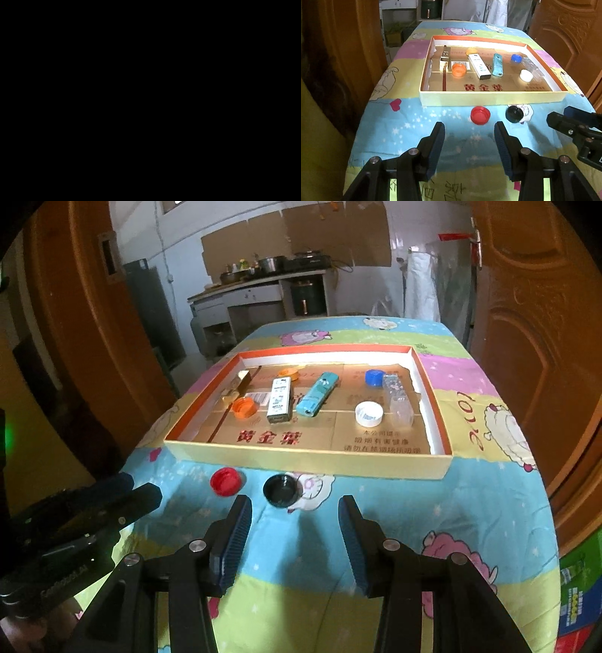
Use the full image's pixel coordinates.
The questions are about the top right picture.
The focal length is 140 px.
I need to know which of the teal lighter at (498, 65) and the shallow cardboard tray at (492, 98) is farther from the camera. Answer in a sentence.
Of the teal lighter at (498, 65) and the shallow cardboard tray at (492, 98), the more remote from the camera is the teal lighter.
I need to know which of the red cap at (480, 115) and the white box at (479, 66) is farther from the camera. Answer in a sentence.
Of the red cap at (480, 115) and the white box at (479, 66), the more remote from the camera is the white box.
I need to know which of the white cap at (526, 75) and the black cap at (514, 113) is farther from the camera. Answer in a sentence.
Of the white cap at (526, 75) and the black cap at (514, 113), the more remote from the camera is the white cap.
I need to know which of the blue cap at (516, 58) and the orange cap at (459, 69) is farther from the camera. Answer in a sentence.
Of the blue cap at (516, 58) and the orange cap at (459, 69), the more remote from the camera is the blue cap.
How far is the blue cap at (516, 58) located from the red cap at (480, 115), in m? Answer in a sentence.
From the blue cap at (516, 58) to the red cap at (480, 115) it is 0.222m.
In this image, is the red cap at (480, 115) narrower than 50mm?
yes
